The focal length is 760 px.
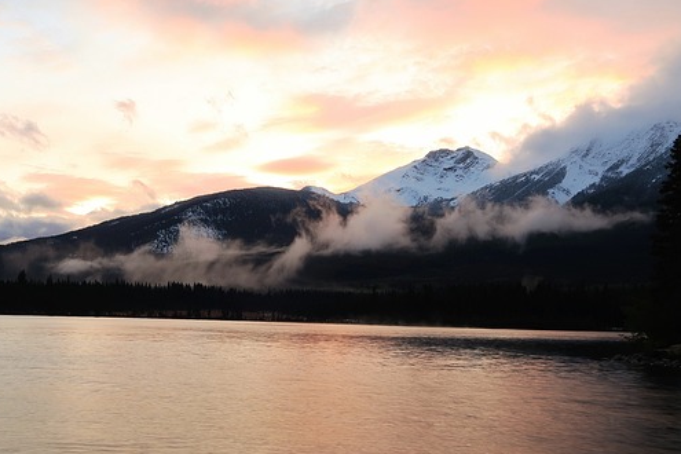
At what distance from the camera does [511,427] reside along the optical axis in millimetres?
39478

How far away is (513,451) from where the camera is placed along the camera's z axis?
32.8 m

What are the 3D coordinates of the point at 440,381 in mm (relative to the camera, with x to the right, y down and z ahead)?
(8611, 13288, 64212)

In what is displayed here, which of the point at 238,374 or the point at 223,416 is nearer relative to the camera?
the point at 223,416

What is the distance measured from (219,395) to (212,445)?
729 inches

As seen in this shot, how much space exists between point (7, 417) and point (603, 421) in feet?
105

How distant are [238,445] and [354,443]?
5.23 metres

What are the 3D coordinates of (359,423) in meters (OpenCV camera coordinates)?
(1.04, 10.61, 40.63)

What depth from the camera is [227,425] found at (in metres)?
39.0

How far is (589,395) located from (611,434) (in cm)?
1763

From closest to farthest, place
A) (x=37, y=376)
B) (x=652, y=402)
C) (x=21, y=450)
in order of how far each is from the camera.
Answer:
(x=21, y=450)
(x=652, y=402)
(x=37, y=376)

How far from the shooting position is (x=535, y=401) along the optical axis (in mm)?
50653

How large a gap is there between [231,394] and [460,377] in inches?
938

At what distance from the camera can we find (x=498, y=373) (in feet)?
239

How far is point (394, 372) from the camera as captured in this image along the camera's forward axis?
73.7 metres

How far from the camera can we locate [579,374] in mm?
72574

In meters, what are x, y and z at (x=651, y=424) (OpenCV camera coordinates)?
(16.90, 10.75, 40.11)

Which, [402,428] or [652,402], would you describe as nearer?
[402,428]

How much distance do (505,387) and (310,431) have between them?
1052 inches

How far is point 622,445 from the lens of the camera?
34129mm

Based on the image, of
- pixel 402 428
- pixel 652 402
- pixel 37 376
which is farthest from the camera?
pixel 37 376

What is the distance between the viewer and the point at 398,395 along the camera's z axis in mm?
53798

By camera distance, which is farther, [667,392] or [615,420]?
[667,392]
